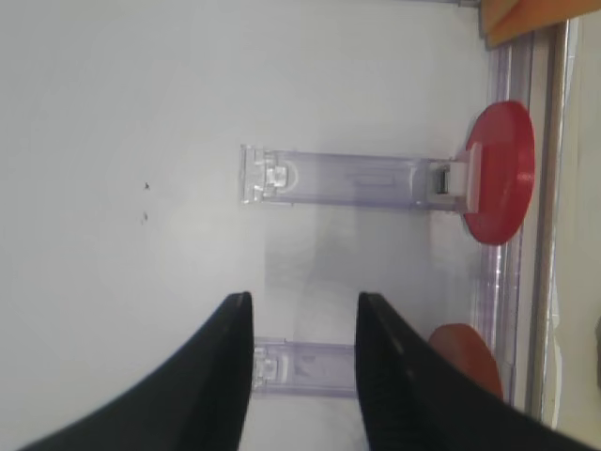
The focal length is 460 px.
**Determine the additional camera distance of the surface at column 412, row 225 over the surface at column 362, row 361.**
~20.4 cm

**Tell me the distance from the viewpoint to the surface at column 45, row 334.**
~30.6 cm

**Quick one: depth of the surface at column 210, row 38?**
~31.0 cm

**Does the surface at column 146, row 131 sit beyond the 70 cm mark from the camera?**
No

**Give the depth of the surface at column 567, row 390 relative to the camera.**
~31.4 cm

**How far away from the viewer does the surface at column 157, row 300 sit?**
~30.7 cm

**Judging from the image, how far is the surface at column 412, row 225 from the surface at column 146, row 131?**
~18.9 cm

